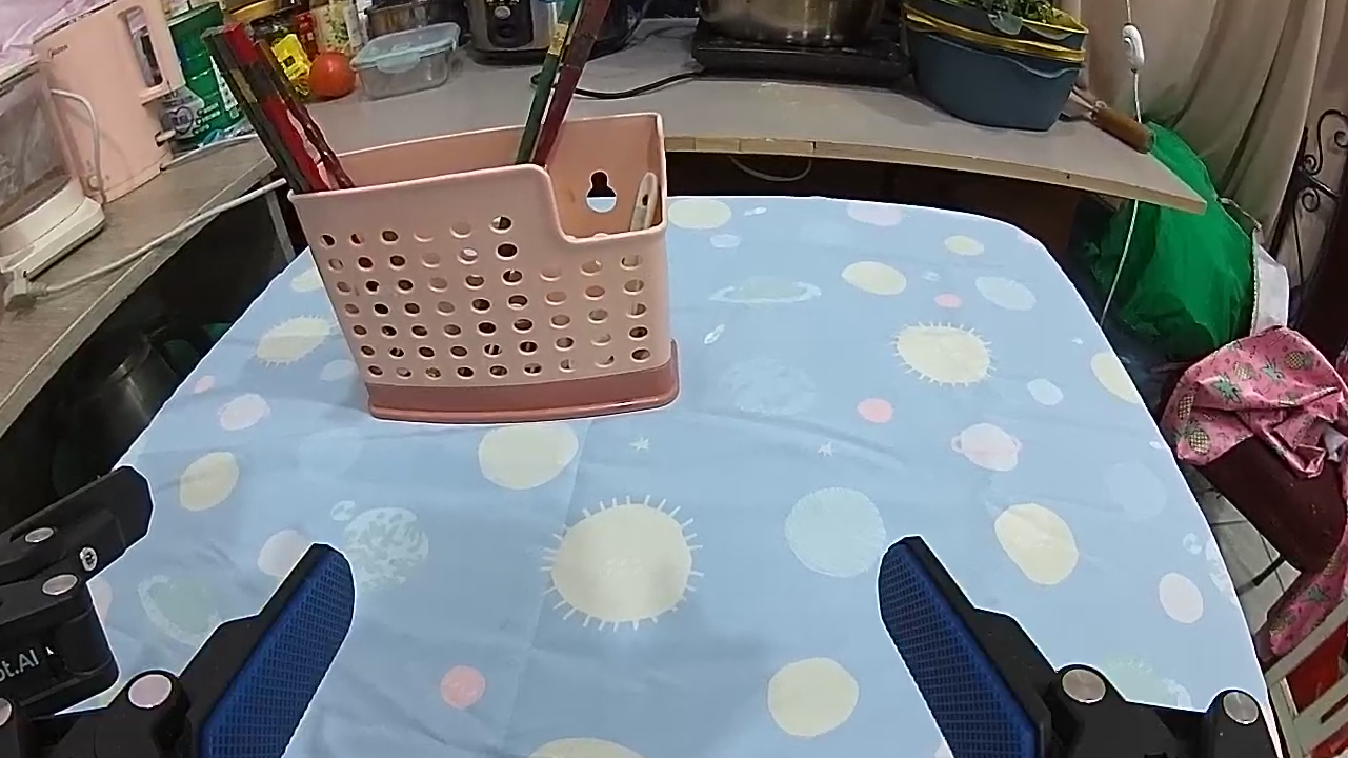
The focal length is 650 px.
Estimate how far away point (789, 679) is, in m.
0.229
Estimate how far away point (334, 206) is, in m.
0.285
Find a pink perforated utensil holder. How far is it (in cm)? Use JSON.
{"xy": [487, 286], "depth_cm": 31.0}
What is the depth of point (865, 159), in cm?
58.1
